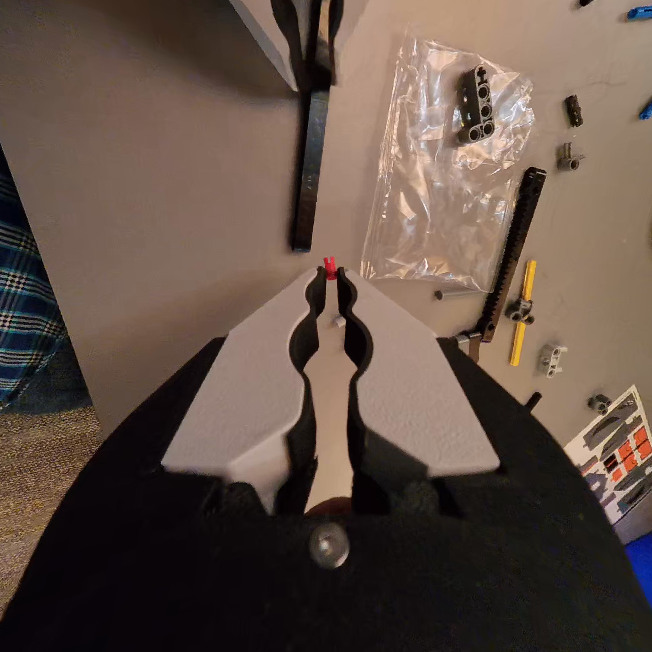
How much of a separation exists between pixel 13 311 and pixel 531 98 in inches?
11.09

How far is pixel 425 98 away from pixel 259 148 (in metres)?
0.082

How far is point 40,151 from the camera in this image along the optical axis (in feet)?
0.410

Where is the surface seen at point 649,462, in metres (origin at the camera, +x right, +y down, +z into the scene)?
(0.317, 0.131, 0.343)

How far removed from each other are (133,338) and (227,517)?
0.129 metres

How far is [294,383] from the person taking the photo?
82 mm

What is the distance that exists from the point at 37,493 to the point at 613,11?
4.195 feet

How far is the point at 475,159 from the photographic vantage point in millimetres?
175

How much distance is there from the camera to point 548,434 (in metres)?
0.071

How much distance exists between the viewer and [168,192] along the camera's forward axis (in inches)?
5.58

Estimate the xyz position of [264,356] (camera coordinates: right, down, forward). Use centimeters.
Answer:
(-1.5, 0.7, 8.9)

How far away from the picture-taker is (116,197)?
13.7 cm

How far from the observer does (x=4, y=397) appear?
19.9 cm

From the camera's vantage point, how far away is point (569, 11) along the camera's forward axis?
0.527 ft

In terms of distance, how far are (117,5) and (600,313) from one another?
31.8 cm

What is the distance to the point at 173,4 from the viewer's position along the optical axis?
120 millimetres

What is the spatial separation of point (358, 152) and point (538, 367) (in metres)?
0.196

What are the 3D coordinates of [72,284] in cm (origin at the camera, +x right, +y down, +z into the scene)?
(-10.4, -1.8, 14.4)
